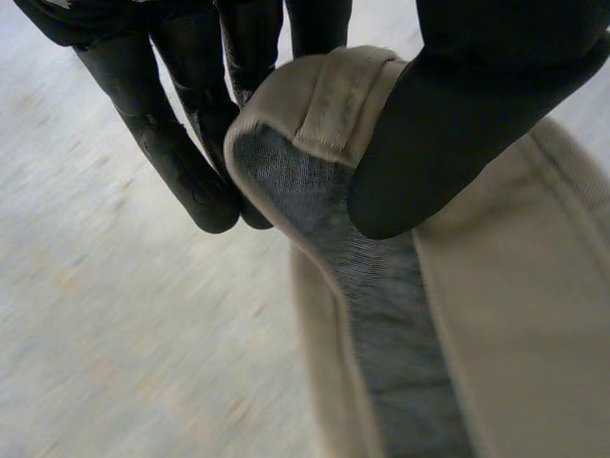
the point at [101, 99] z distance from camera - 59.4 centimeters
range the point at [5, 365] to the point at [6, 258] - 15.5 centimeters
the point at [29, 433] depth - 51.8 centimeters
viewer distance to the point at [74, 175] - 57.3 centimeters
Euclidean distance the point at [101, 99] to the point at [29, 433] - 50.2 centimeters
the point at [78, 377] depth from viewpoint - 53.1 centimeters
